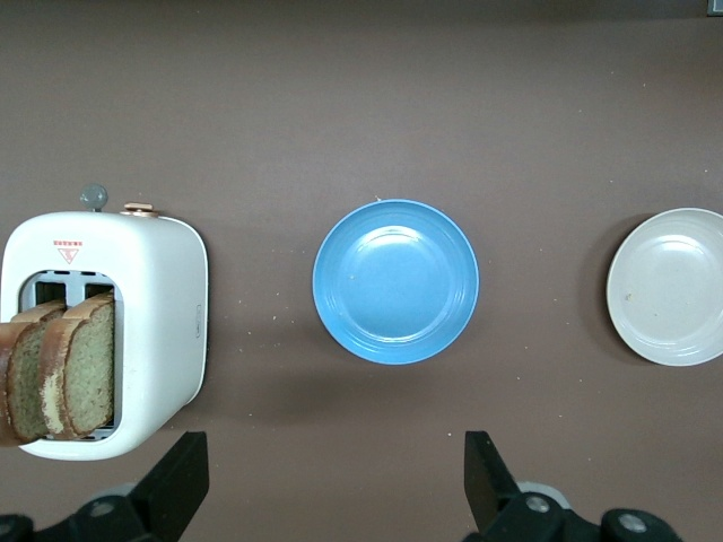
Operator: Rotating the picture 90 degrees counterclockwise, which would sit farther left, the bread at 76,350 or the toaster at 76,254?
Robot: the toaster
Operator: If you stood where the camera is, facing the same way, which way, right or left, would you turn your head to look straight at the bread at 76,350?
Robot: left
